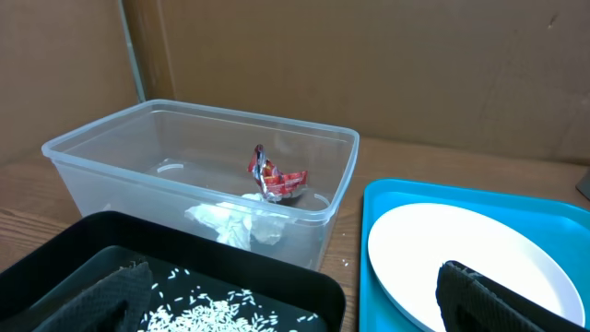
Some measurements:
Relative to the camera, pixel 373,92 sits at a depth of 570 mm.
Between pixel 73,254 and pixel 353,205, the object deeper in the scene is pixel 353,205.
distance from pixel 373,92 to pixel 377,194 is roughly 231 mm
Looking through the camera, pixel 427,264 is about 317 mm away.
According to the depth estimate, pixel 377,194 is 428 mm from the camera.
